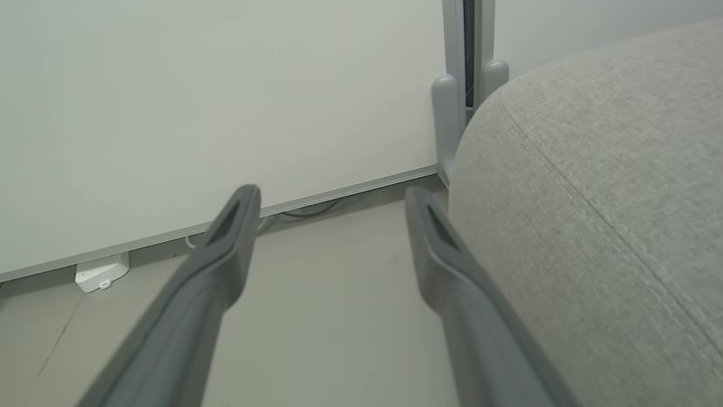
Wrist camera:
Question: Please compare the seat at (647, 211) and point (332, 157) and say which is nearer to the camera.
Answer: seat at (647, 211)

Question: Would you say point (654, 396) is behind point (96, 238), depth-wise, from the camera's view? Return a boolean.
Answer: false

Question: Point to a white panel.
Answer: (159, 61)

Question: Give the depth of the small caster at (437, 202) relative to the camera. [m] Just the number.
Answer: can't see any small caster

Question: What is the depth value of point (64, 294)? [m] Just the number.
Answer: 0.707

